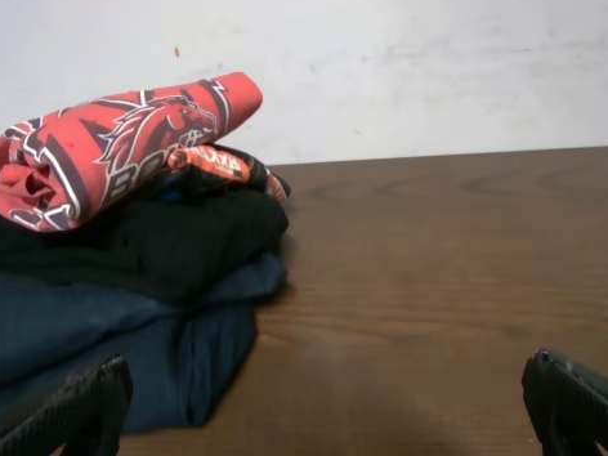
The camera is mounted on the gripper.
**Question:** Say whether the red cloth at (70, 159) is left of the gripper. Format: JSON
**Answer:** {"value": true}

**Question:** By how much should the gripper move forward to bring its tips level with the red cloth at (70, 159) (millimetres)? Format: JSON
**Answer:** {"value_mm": 160}

